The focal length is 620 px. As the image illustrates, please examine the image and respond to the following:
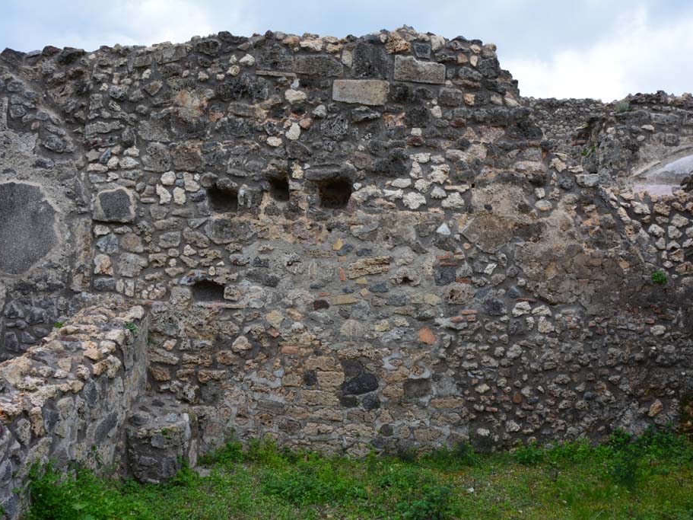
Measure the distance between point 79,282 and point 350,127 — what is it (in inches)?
100.0

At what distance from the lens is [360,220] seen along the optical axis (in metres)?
5.06

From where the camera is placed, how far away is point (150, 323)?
502 centimetres

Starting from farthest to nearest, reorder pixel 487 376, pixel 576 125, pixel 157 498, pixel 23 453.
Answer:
pixel 576 125 > pixel 487 376 > pixel 157 498 > pixel 23 453

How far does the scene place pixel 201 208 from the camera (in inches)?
201

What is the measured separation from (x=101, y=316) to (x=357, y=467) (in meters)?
2.22

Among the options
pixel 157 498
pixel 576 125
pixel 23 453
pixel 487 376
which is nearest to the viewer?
pixel 23 453

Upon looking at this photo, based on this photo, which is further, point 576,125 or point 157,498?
point 576,125

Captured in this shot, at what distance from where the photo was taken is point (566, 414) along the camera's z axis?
501 cm

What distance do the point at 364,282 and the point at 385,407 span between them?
101 cm

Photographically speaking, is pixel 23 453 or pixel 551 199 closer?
pixel 23 453

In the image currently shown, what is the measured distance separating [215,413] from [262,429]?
39 cm

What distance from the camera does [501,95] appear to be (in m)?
5.19

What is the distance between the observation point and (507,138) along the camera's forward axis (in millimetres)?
5159

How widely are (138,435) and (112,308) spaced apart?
3.87 feet

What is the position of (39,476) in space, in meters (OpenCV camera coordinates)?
(-1.46, 1.03, 3.00)

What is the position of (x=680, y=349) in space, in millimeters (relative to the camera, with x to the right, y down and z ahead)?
(2760, 742, 5101)

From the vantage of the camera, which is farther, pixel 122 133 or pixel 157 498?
pixel 122 133

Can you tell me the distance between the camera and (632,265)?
5.09 m

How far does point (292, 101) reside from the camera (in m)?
5.12

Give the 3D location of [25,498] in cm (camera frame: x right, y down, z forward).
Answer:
(-146, 108, 286)

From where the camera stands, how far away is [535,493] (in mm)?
4234

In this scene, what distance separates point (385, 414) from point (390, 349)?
1.69ft
